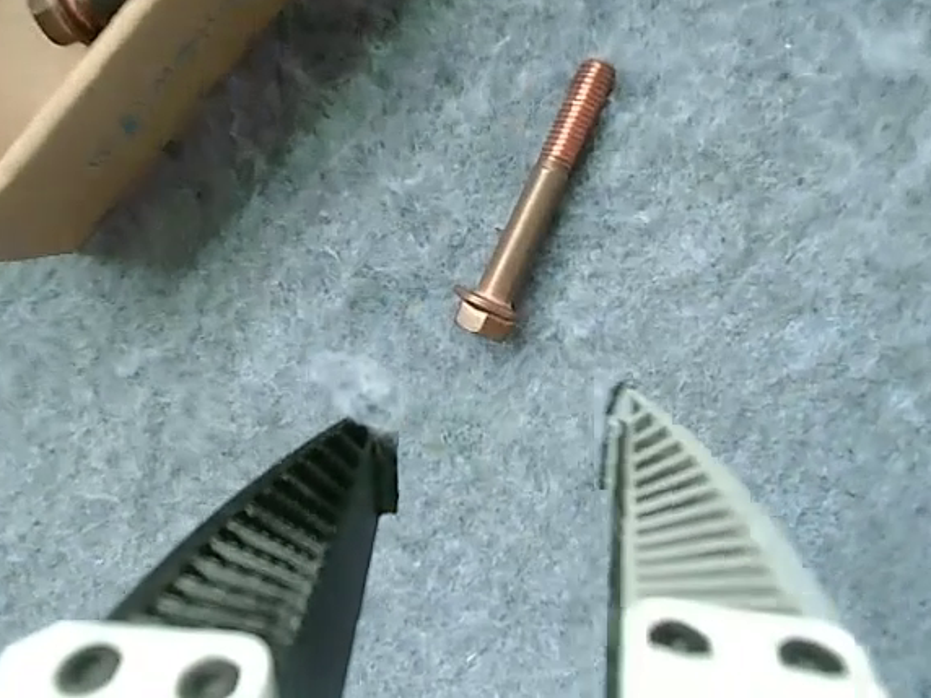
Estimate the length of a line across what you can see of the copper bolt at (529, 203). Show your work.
Actual span ≈ 7.4 cm
Edges: (475, 332), (590, 59)
Span in the image = √((590 − 475)² + (332 − 59)²) = 296 px
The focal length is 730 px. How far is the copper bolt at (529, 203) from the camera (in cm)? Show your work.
Distance from the camera = focal length × actual span ÷ span in the image = 730 × 7.4 ÷ 296 = 18.2 cm
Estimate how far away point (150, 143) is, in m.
0.192
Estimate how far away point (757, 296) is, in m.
0.187
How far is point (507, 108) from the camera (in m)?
0.189
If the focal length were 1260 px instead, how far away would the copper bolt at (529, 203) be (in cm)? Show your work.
Distance from the camera = focal length × actual span ÷ span in the image = 1260 × 7.4 ÷ 296 = 31.5 cm
